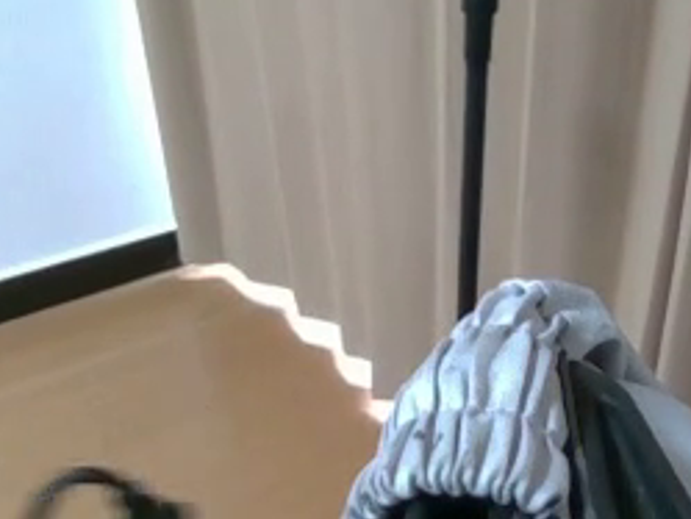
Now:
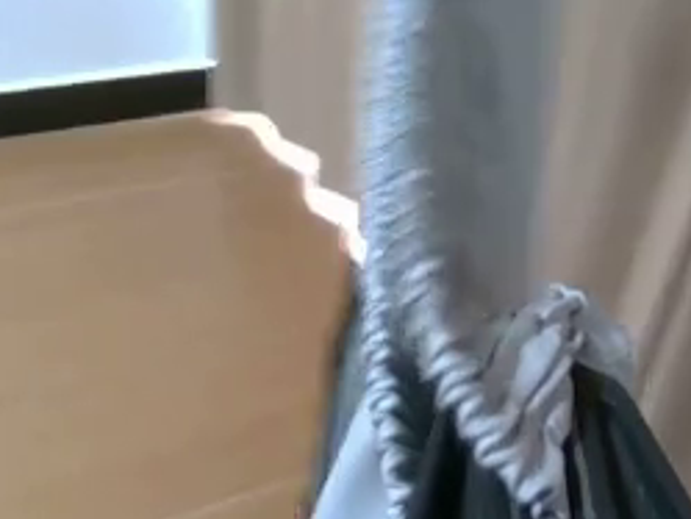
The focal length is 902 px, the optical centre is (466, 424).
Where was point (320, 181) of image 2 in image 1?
[299, 312]
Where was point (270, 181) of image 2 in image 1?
[251, 321]
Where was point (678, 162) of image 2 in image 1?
[632, 228]
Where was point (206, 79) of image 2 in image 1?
[175, 240]
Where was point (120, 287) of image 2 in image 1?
[124, 443]
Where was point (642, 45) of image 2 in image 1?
[579, 134]
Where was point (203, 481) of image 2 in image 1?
out of view
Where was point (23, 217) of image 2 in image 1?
[21, 395]
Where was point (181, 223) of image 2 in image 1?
[172, 374]
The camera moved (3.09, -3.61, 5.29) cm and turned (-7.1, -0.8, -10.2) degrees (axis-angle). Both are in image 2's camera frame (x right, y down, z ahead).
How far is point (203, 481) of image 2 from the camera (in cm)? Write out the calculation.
Same point in image 1: out of view, so can't triangulate
Estimated depth ≈ 128.9 cm
